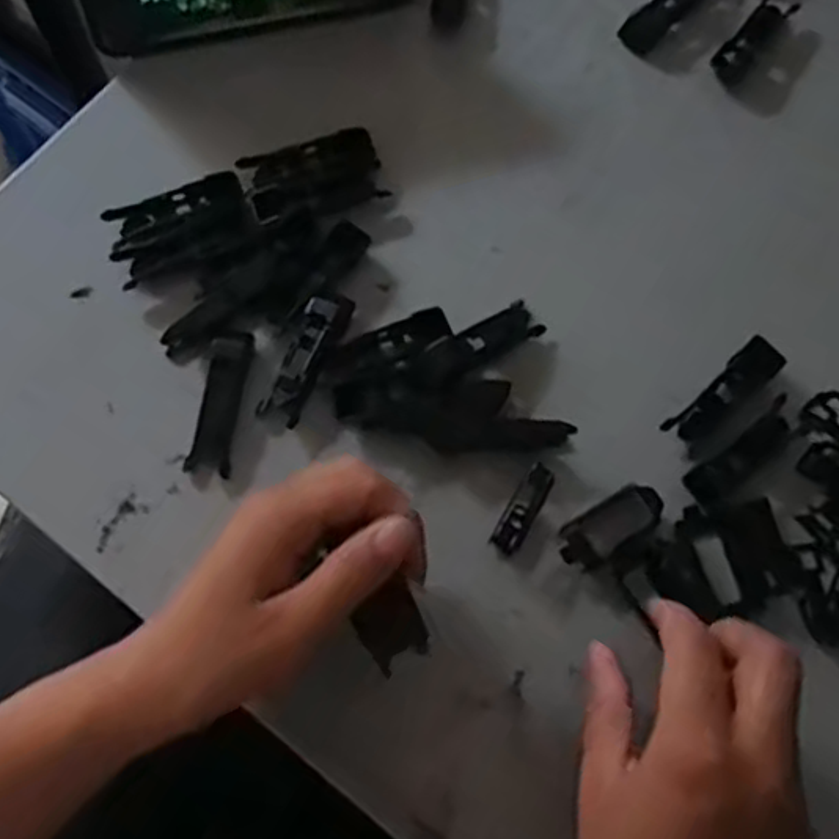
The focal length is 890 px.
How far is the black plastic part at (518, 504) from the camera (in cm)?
38.9
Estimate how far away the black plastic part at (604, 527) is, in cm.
38.7
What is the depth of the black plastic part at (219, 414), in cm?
40.1
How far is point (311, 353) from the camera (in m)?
0.404
